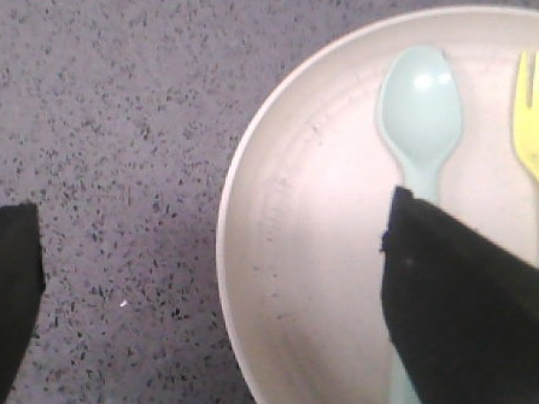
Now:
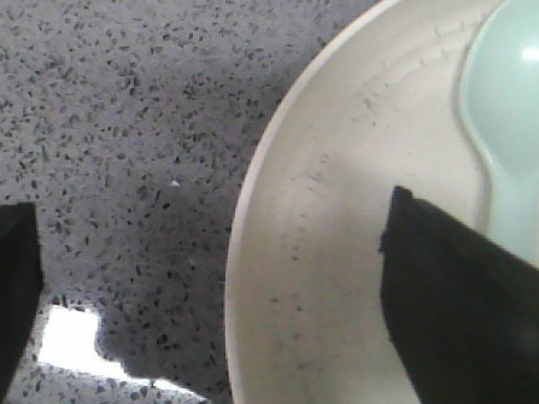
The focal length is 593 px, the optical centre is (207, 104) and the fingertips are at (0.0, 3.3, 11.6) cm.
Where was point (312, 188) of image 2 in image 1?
[279, 189]
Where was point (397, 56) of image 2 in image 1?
[332, 95]
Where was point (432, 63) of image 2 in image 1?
[357, 99]
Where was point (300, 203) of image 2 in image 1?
[271, 200]
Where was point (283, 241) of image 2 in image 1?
[260, 227]
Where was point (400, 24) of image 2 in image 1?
[330, 71]
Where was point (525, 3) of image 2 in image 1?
[415, 53]
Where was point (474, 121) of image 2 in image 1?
[390, 135]
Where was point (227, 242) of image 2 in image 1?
[217, 229]
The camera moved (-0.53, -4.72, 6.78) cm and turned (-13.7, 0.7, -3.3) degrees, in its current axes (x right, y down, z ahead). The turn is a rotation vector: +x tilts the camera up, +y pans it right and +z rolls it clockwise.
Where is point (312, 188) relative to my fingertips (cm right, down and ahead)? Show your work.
Same point in image 1: (279, 189)
Lens distortion: small
Without the rotation = (279, 189) rotated by (13.7, -0.7, 3.3) degrees = (270, 50)
Parallax in y = 50 - 188 = -138 px
Pixels from centre = 50 - 104 = -54 px
Depth = (focal length · move down - pixels from centre · move ahead) / parallax = (593 · (-4.72) - (-54) · 6.78) / (-138) = (-2798.96 - (-366.12)) / (-138) = -2432.84 / (-138) = 17.6 cm
Right of the camera = (x - centre x) · depth / focal length = (312 - 207) · 17.6 / 593 = 3.1 cm
Down from the camera = (y - centre y) · depth / focal length = (188 - 104) · 17.6 / 593 = 2.5 cm
Offset = (right, down, depth) - fingertips = (3.1, 2.5, 17.6) - (0.0, 3.3, 11.6) = (3.1, -0.8, 6.0) cm
If I closed now, would that point be between the fingertips? no
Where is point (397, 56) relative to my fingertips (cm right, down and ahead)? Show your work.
Same point in image 1: (332, 95)
Lens distortion: small
Without the rotation = (332, 95) rotated by (13.7, -0.7, 3.3) degrees = (333, -42)
Parallax in y = -42 - 56 = -98 px
Pixels from centre = -42 - 104 = -146 px
Depth = (focal length · move down - pixels from centre · move ahead) / parallax = (593 · (-4.72) - (-146) · 6.78) / (-98) = (-2798.96 - (-989.88)) / (-98) = -1809.08 / (-98) = 18.5 cm
Right of the camera = (x - centre x) · depth / focal length = (397 - 207) · 18.5 / 593 = 5.9 cm
Down from the camera = (y - centre y) · depth / focal length = (56 - 104) · 18.5 / 593 = -1.5 cm
Offset = (right, down, depth) - fingertips = (5.9, -1.5, 18.5) - (0.0, 3.3, 11.6) = (5.9, -4.8, 6.9) cm
If I closed now, would that point be between the fingertips? no
